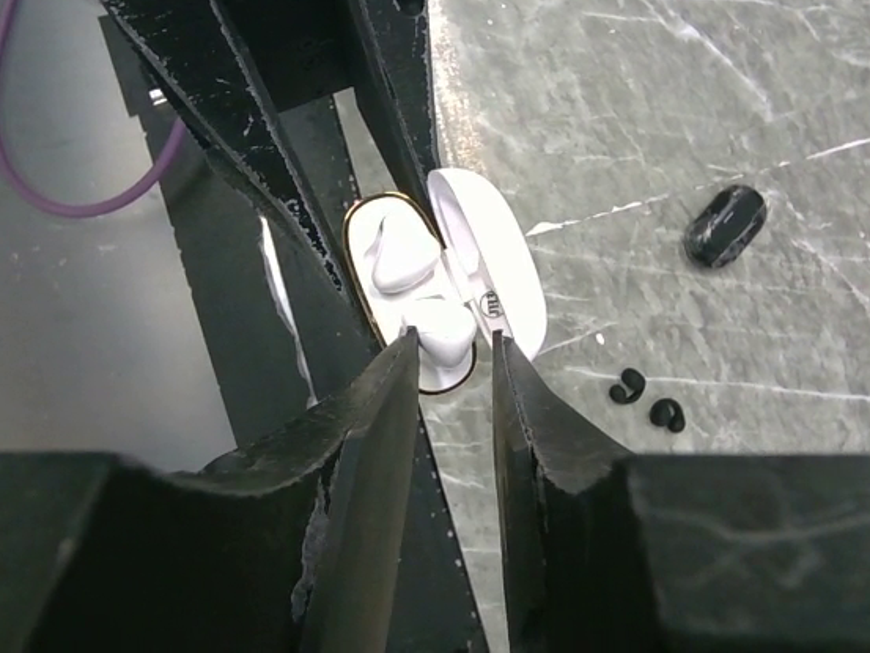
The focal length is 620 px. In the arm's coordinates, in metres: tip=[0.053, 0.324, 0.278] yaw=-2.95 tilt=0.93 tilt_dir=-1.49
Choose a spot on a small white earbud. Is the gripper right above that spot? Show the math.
Small white earbud: at (444, 326)
Spot straight below the gripper: (451, 348)
Error right in the picture ~ -0.002 m
Error up in the picture ~ 0.005 m
Picture right, in the arm's axes = (cos(yaw), sin(yaw)) = (cos(-2.95), sin(-2.95)) = (-0.982, -0.190)
Picture up, in the arm's axes = (-sin(yaw), cos(yaw)) = (0.190, -0.982)
Move = error right * picture right + error up * picture up = -0.002 * (-0.982, -0.190) + 0.005 * (0.190, -0.982) = (0.003, -0.005) m
Target = tip + move = (0.053, 0.324) + (0.003, -0.005) = (0.056, 0.319) m
Length of the move = sqrt(0.003**2 + (-0.005)**2) = 0.006 m
Lined up (within 0.02 m)? 0.006 < 0.02, so yes
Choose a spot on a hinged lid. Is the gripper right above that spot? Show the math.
Hinged lid: at (497, 266)
Spot straight below the gripper: (451, 348)
Error right in the picture ~ 0.010 m
Error up in the picture ~ 0.019 m
Picture right, in the arm's axes = (cos(yaw), sin(yaw)) = (cos(-2.95), sin(-2.95)) = (-0.982, -0.190)
Picture up, in the arm's axes = (-sin(yaw), cos(yaw)) = (0.190, -0.982)
Move = error right * picture right + error up * picture up = 0.010 * (-0.982, -0.190) + 0.019 * (0.190, -0.982) = (-0.006, -0.021) m
Target = tip + move = (0.053, 0.324) + (-0.006, -0.021) = (0.047, 0.303) m
Length of the move = sqrt((-0.006)**2 + (-0.021)**2) = 0.022 m
Lined up (within 0.02 m)? 0.022 >= 0.02, so no
